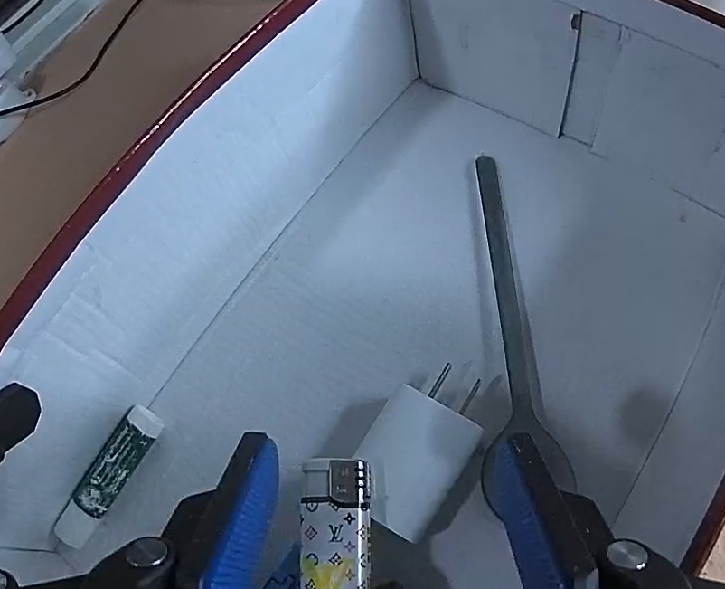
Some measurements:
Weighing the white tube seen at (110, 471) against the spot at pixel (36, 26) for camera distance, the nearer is the white tube seen at (110, 471).
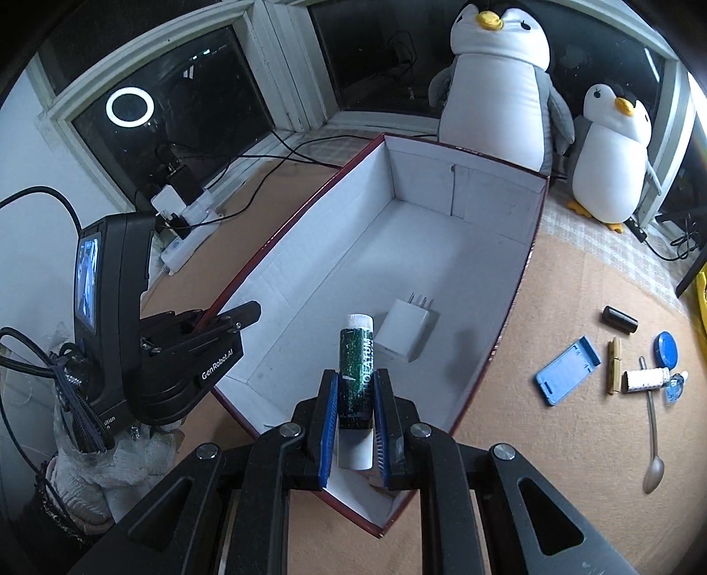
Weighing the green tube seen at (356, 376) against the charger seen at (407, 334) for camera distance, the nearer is the green tube.
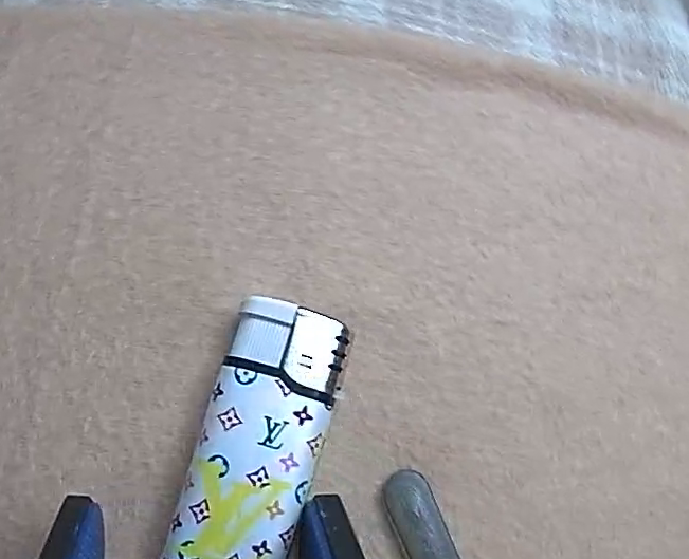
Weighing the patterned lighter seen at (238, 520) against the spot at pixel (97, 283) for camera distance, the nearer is the patterned lighter seen at (238, 520).
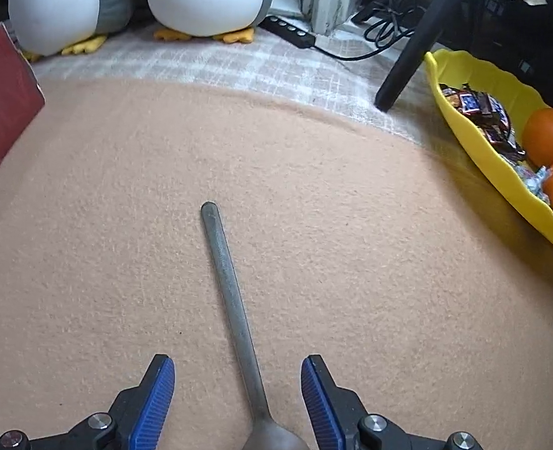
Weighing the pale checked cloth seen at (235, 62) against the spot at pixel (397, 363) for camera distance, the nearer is the spot at pixel (397, 363).
